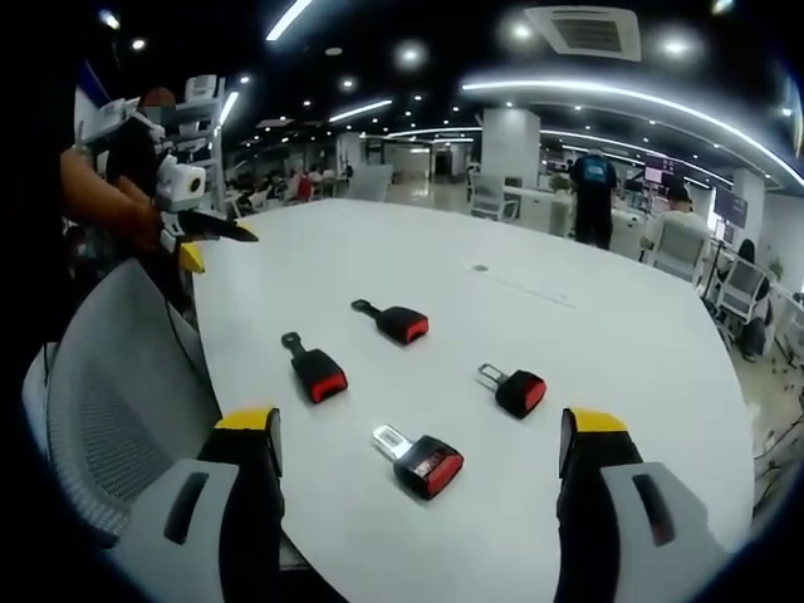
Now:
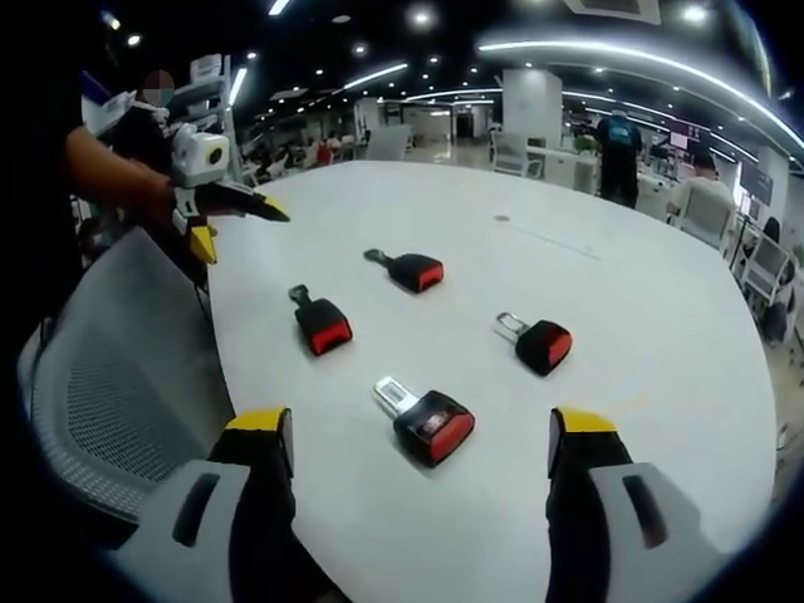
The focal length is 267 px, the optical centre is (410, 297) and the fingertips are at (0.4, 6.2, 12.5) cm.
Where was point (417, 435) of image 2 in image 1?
[415, 474]
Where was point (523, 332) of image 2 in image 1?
[502, 381]
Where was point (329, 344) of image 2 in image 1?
[326, 393]
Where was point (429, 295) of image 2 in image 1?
[415, 347]
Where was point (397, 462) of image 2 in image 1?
[396, 498]
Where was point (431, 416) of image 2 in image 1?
[426, 457]
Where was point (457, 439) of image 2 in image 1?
[449, 476]
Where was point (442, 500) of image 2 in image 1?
[437, 530]
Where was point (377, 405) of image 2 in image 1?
[376, 449]
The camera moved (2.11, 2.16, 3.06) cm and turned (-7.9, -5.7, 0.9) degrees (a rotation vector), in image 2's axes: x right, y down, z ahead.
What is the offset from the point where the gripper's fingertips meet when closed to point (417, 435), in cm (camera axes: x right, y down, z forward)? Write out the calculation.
Match in image 1: (415, 474)
Lens distortion: noticeable, but triangulation still works here
With the camera's turn undone = (415, 474) rotated by (7.9, 5.7, -0.9) degrees = (443, 426)
Disparity in x = 443 - 417 = 26 px
Pixels from centre = 443 - 410 = 33 px
Depth = (focal length * move right - pixels from centre * move ahead) / disparity = (267 * 2.11 - 33 * 3.06) / 26 = (563.37 - 100.98) / 26 = 462.39 / 26 = 17.8 cm
Right of the camera ~ 0.5 cm
Down from the camera ~ 10.2 cm
Offset = (right, down, depth) - fingertips = (0.5, 10.2, 17.8) - (0.4, 6.2, 12.5) = (0.1, 4.0, 5.3) cm
Between the fingers? no
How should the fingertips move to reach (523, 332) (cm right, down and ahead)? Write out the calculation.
Match in image 1: (502, 381)
Lens distortion: too large to triangulate
Depth ~ 27.6 cm
Right of the camera ~ 12.5 cm
Down from the camera ~ 3.8 cm
Offset = (right, down, depth) - fingertips = (12.5, 3.8, 27.6) - (0.4, 6.2, 12.5) = (12.1, -2.4, 15.1) cm
Between the fingers? no
